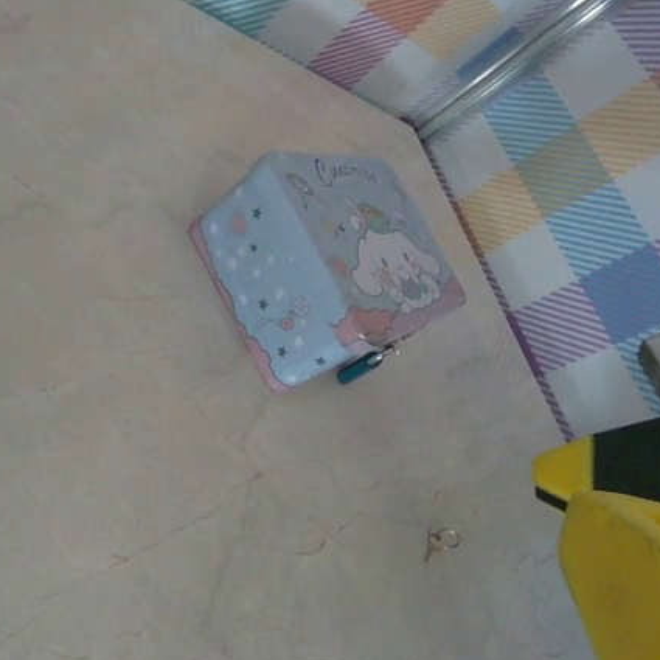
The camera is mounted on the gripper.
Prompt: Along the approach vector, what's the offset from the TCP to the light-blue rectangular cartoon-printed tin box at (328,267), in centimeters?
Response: 24.1 cm

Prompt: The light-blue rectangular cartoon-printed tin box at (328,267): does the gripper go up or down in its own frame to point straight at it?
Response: down

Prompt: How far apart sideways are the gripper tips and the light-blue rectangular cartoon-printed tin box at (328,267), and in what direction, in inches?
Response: 1.7 in to the right

